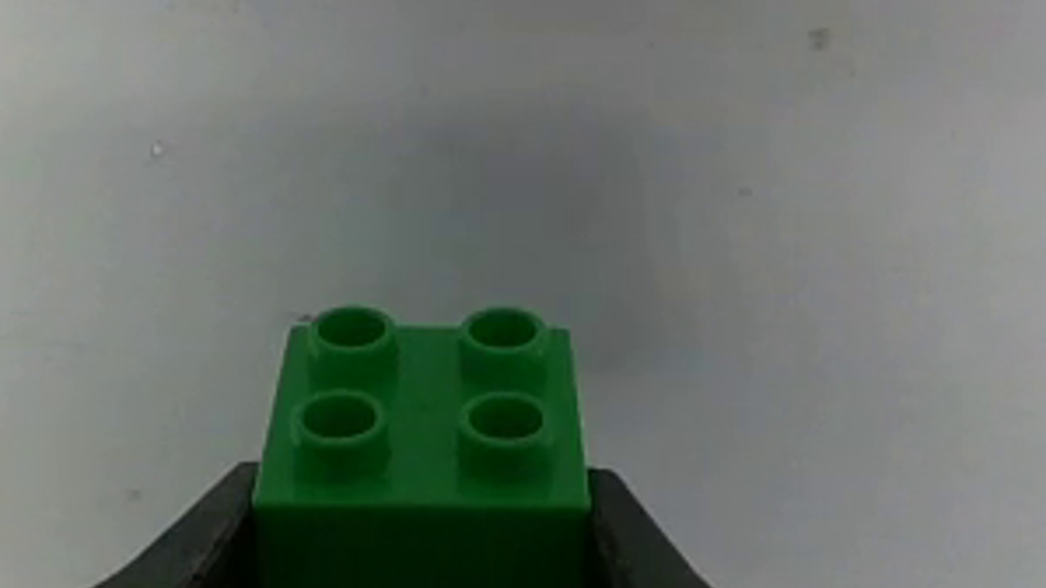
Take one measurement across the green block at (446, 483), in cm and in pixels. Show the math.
Actual size ≈ 3.1 cm
Edge pixels: (257, 483), (585, 483)
Size in pixels = 585 - 257 = 328 px
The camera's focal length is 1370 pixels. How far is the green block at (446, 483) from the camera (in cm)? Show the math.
Depth = focal length * actual size / size in pixels = 1370 * 3.1 / 328 = 12.9 cm
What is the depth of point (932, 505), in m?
0.22
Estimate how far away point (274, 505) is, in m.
0.13
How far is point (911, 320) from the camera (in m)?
0.21
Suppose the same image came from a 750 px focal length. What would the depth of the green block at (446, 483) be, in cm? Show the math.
Depth = focal length * actual size / size in pixels = 750 * 3.1 / 328 = 7.1 cm
